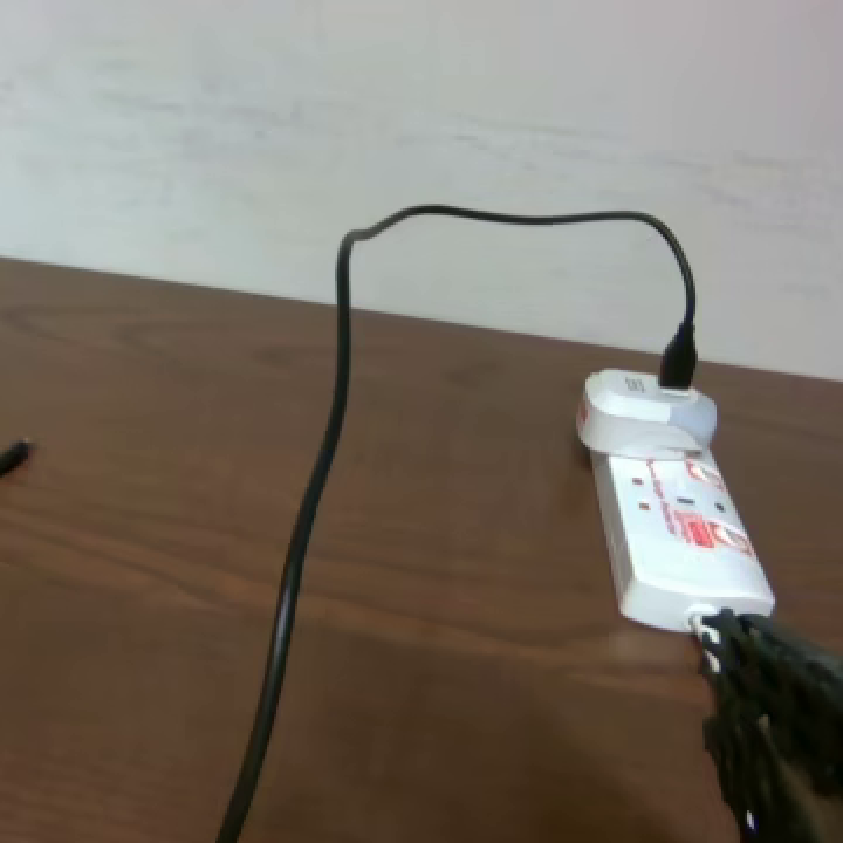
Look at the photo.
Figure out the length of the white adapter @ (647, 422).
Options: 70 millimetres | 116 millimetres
70 millimetres
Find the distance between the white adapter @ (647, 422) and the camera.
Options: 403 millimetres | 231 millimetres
403 millimetres
